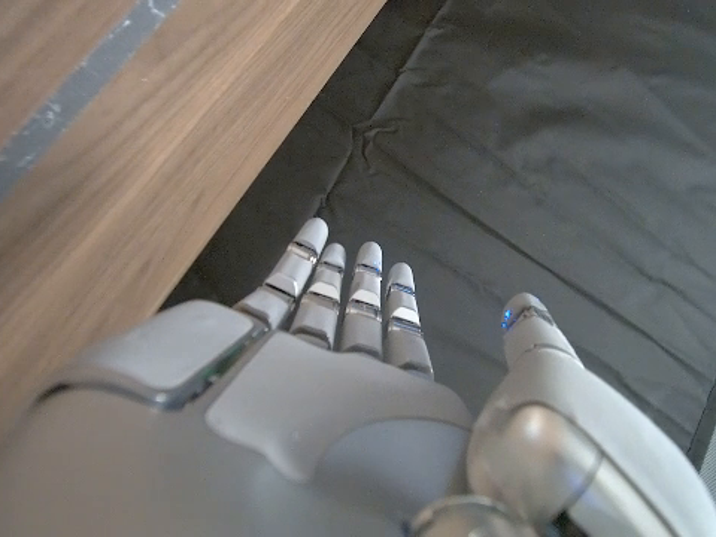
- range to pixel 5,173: 18.7 centimetres.
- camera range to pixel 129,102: 22.6 centimetres.
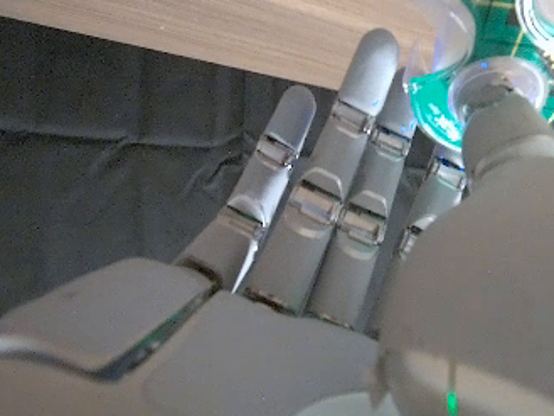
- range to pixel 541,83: 9.0 centimetres.
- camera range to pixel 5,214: 41.3 centimetres.
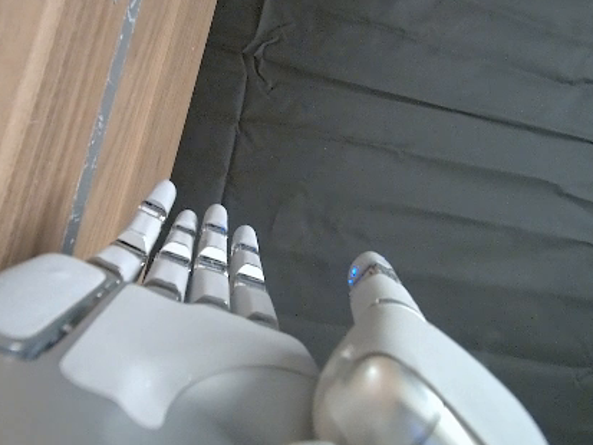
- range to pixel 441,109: 61.5 centimetres.
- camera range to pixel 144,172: 33.5 centimetres.
